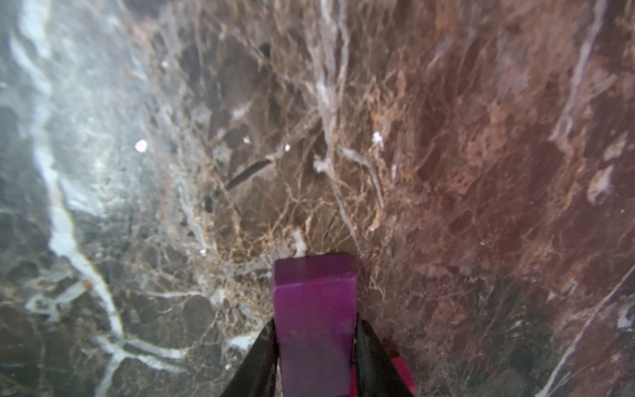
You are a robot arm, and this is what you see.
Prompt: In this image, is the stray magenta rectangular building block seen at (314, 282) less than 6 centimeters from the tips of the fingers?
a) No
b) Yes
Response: b

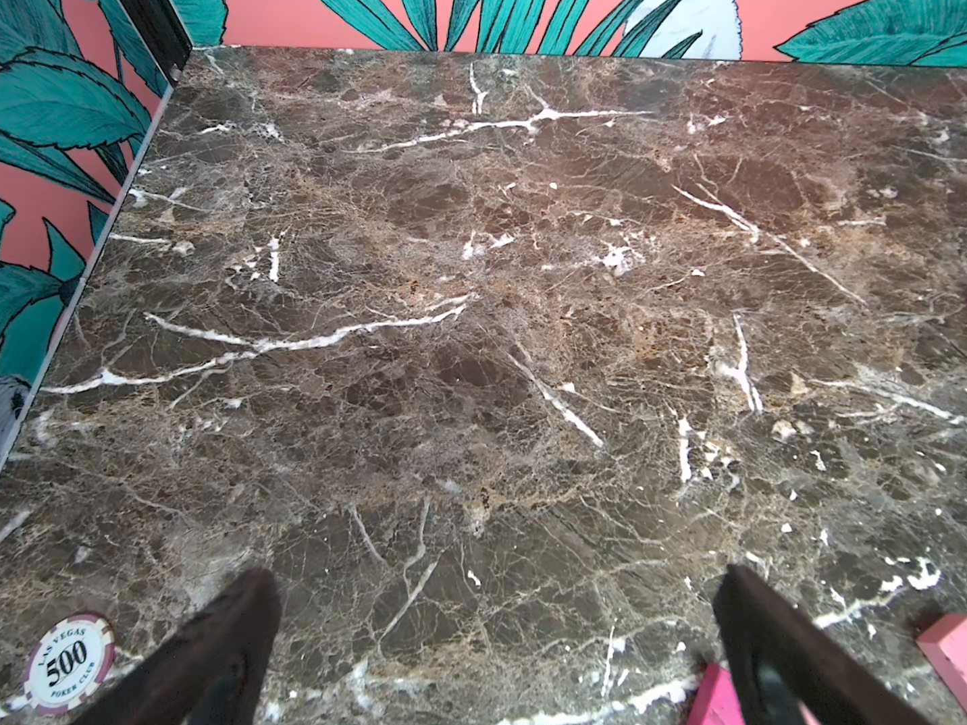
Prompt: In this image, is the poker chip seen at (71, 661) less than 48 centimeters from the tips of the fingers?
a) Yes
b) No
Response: a

